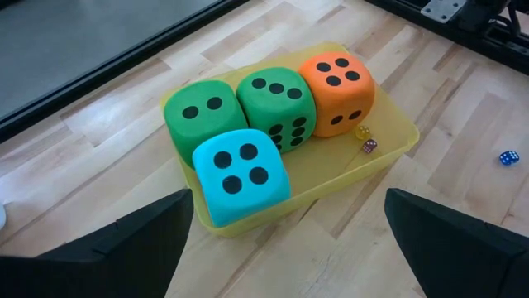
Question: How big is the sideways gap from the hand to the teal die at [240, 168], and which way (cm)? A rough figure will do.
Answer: Left 3 centimeters

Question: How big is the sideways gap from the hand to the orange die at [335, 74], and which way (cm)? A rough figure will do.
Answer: Right 7 centimeters

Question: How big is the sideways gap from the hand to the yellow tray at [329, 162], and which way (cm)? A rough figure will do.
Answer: Right 7 centimeters

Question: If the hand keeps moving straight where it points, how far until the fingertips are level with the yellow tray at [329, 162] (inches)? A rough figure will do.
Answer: 9 inches

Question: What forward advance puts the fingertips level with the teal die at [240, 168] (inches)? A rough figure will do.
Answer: 5 inches

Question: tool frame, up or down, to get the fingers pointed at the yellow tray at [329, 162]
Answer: Down

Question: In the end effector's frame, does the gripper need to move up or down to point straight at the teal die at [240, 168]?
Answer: Down

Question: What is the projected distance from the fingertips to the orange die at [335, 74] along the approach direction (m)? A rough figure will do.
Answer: 0.23 meters

